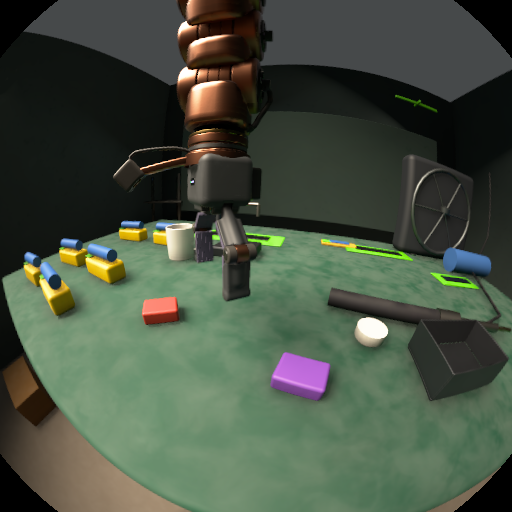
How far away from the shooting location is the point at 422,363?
0.151 metres

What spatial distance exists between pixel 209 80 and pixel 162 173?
243.5cm

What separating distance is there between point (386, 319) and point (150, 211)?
240.7 cm

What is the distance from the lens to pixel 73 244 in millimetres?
371

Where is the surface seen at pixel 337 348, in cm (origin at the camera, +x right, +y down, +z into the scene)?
(10.6, 12.0, 21.8)

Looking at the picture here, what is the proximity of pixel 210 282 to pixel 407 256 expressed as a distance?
717mm

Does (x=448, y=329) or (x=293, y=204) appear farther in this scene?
(x=293, y=204)

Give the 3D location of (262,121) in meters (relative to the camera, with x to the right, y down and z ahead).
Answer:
(0.045, -0.941, 1.140)

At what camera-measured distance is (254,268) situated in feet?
1.505

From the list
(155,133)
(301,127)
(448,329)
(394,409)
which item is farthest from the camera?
(155,133)

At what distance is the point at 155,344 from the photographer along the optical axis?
0.681 feet

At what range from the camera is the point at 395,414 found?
113mm

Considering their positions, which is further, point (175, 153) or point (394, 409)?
point (175, 153)

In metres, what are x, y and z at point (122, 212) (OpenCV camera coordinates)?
(-1.368, -0.446, 1.640)

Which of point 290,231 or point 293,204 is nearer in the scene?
point 290,231

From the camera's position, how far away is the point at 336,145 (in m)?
1.075

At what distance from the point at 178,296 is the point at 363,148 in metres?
1.363

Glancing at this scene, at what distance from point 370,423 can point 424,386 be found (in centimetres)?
9.3

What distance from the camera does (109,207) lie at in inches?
57.62

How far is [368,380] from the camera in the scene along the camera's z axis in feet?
0.535

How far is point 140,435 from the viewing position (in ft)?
0.310

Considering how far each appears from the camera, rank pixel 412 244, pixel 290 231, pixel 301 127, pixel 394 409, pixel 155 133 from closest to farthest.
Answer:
1. pixel 394 409
2. pixel 412 244
3. pixel 290 231
4. pixel 301 127
5. pixel 155 133

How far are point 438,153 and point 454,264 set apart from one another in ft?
6.045
